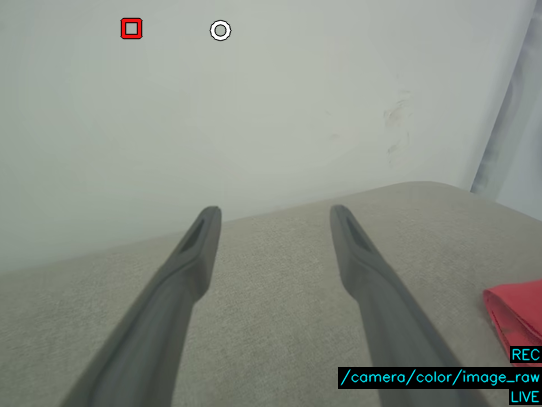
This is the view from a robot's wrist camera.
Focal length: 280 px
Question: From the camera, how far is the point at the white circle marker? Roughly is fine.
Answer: It's about 44 centimeters away.

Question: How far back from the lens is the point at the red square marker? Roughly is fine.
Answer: It's roughly 39 centimeters from the lens.

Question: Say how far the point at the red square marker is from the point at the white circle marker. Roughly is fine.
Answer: Roughly 13 centimeters.

